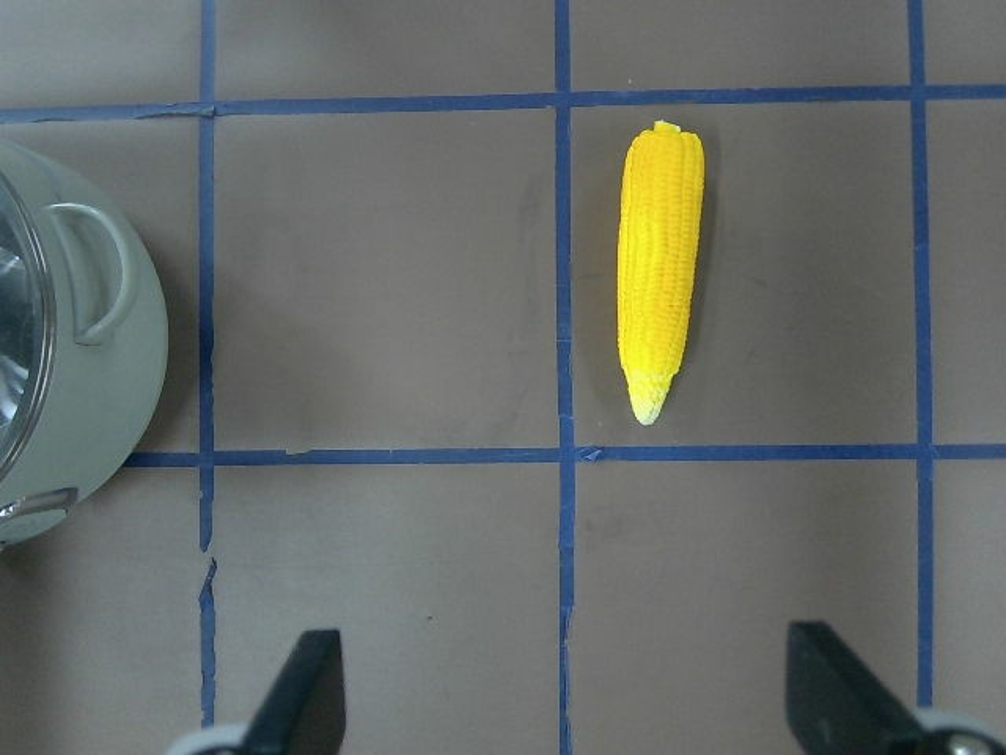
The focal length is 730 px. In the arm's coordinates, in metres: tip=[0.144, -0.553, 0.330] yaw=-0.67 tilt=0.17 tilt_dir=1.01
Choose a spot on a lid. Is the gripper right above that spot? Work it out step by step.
Lid: pixel (19, 416)
Spot straight below the gripper: (539, 499)
Offset right in the image ≈ -0.252 m
Offset up in the image ≈ 0.058 m
Image right, in the arm's axes = (cos(yaw), sin(yaw)) = (cos(-0.67), sin(-0.67)) = (0.784, -0.621)
Image up, in the arm's axes = (-sin(yaw), cos(yaw)) = (0.621, 0.784)
Move = offset right × image right + offset up × image up = -0.252 × (0.784, -0.621) + 0.058 × (0.621, 0.784) = (-0.162, 0.202) m
Target = tip + move = (0.144, -0.553) + (-0.162, 0.202) = (-0.018, -0.351) m
Length of the move = √((-0.162)² + 0.202²) = 0.259 m
Lined up (within 0.02 m)? 0.259 ≥ 0.02, so no
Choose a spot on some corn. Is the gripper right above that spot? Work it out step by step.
Corn: pixel (665, 169)
Spot straight below the gripper: (539, 499)
Offset right in the image ≈ 0.080 m
Offset up in the image ≈ 0.201 m
Image right, in the arm's axes = (cos(yaw), sin(yaw)) = (cos(-0.67), sin(-0.67)) = (0.784, -0.621)
Image up, in the arm's axes = (-sin(yaw), cos(yaw)) = (0.621, 0.784)
Move = offset right × image right + offset up × image up = 0.080 × (0.784, -0.621) + 0.201 × (0.621, 0.784) = (0.188, 0.108) m
Target = tip + move = (0.144, -0.553) + (0.188, 0.108) = (0.332, -0.445) m
Length of the move = √(0.188² + 0.108²) = 0.217 m
Lined up (within 0.02 m)? 0.217 ≥ 0.02, so no
